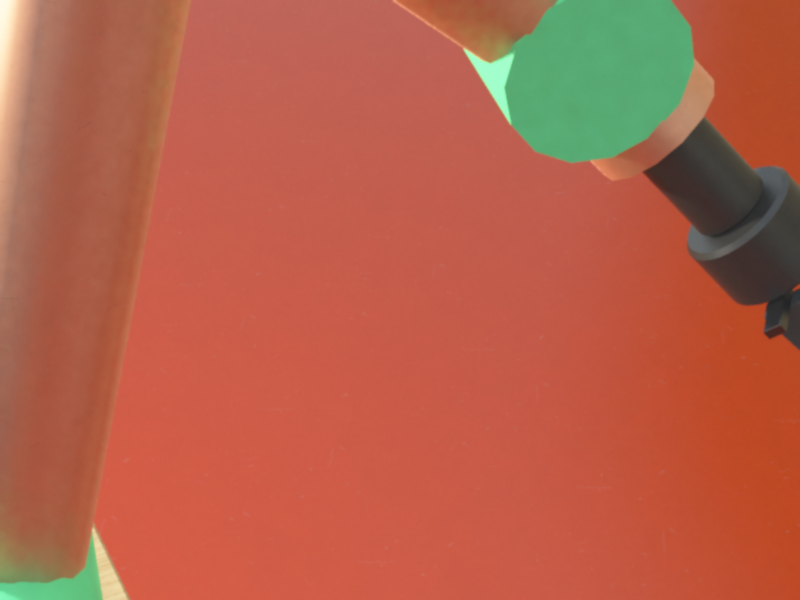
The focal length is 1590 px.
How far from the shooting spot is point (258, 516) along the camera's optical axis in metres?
2.058

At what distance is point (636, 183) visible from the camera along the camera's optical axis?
2.723 meters

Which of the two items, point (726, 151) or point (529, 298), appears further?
point (529, 298)

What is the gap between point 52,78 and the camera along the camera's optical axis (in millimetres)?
575

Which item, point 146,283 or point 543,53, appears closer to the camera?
point 543,53

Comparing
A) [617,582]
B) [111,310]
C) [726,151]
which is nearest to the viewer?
[111,310]

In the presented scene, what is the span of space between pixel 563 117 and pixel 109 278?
222 millimetres

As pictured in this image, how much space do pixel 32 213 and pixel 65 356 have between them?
0.068m

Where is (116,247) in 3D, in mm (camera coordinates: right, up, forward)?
(-112, 21, 627)

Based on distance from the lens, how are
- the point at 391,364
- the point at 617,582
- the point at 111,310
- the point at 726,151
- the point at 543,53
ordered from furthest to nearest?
the point at 391,364 → the point at 617,582 → the point at 726,151 → the point at 543,53 → the point at 111,310

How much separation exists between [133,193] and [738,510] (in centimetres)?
160.3

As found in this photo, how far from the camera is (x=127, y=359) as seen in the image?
7.568 ft

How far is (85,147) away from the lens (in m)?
0.591

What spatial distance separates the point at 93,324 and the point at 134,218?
0.160 feet

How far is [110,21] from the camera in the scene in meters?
0.564

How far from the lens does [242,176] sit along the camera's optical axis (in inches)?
106.59

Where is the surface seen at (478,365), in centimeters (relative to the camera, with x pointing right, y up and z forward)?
(11.4, -9.5, 231.7)

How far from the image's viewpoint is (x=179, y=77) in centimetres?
297.6

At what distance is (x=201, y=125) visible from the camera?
111.75 inches

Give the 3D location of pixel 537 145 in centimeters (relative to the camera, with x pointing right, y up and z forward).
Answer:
(6.3, 7.1, 72.8)

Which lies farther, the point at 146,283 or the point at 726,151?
the point at 146,283

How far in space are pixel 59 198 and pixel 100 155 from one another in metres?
0.024

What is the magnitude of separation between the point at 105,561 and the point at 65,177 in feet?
1.551
